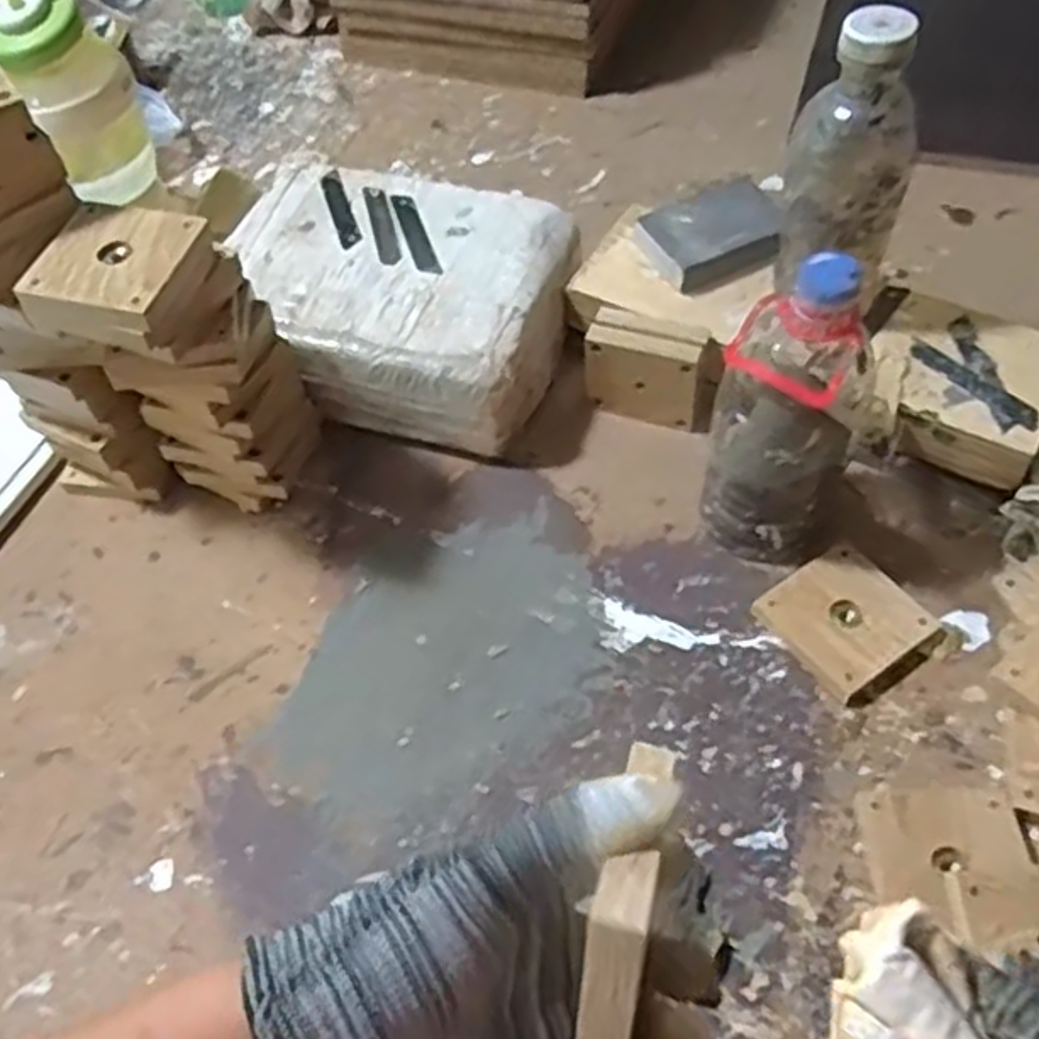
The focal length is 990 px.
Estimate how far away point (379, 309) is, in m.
0.742
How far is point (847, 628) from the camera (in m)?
0.629
